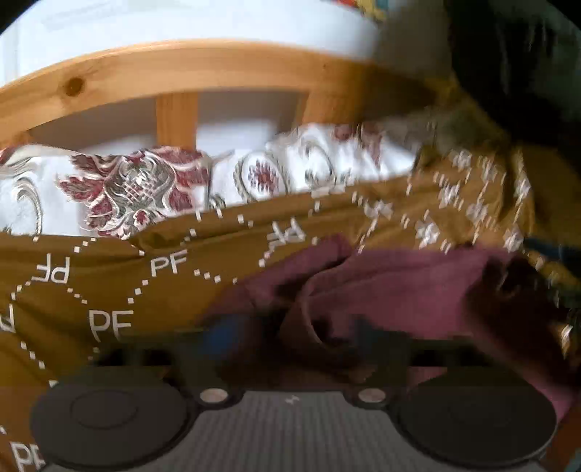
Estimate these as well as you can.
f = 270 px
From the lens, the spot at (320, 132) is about 321 mm away.
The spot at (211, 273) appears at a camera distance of 187 mm.
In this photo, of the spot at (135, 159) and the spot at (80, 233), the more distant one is the spot at (135, 159).
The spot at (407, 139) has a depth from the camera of 325 mm.
